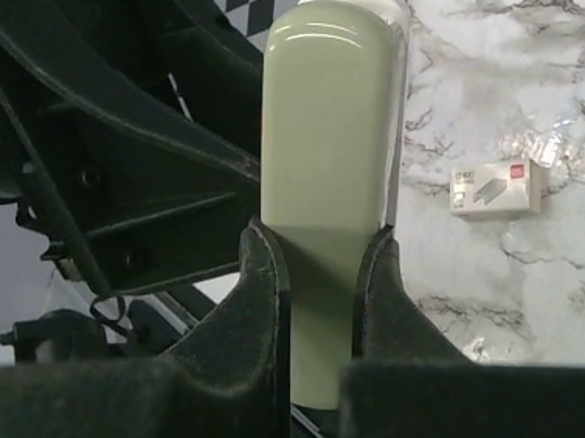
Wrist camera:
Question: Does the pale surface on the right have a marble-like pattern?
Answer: Yes, it does.

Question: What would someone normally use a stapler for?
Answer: Fastening sheets of paper together.

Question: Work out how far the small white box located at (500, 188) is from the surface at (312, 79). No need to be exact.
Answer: around 26 cm

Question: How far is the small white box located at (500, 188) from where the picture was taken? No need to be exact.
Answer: around 35 cm

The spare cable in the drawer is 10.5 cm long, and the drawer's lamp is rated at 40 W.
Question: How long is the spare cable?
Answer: The spare cable is 10.5 cm long.

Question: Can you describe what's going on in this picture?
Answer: Dark gripper fingers are closed around a long, glossy, pale green object with a rounded end. A small white box with a red mark lies on a marbled white surface to the right, and black mechanical parts fill the left side.

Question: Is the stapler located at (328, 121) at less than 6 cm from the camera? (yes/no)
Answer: no

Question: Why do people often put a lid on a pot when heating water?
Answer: A lid traps heat and steam, so the water boils faster.

